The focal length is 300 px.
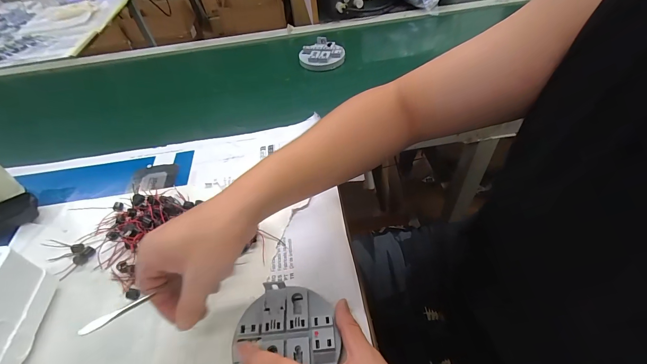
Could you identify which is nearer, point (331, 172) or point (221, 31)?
point (331, 172)

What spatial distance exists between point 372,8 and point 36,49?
3.087 feet

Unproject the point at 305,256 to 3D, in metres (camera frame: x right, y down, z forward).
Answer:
(-0.021, 0.090, 0.366)

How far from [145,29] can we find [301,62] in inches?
43.59

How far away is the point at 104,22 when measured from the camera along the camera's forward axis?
3.163ft

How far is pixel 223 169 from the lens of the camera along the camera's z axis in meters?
0.47

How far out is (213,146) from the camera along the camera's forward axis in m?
0.50

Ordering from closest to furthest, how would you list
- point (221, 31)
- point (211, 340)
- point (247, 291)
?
1. point (211, 340)
2. point (247, 291)
3. point (221, 31)

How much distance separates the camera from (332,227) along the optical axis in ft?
1.26

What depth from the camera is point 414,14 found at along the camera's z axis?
835 millimetres

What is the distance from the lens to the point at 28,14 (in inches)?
43.10

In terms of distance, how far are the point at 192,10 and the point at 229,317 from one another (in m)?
2.46

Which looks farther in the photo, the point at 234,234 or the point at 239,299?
the point at 239,299

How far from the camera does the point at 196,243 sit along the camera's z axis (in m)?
0.24

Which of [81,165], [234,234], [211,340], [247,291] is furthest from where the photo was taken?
[81,165]

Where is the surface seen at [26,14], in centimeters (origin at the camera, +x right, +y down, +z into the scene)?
(-106.4, -59.9, 108.3)

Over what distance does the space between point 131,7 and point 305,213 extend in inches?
56.64

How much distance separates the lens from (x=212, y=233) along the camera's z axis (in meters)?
0.24

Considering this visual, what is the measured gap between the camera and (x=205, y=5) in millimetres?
2158

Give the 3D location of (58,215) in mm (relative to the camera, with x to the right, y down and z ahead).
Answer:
(-378, 47, 432)

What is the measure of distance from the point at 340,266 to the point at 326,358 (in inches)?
3.90

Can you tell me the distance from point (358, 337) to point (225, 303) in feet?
0.50
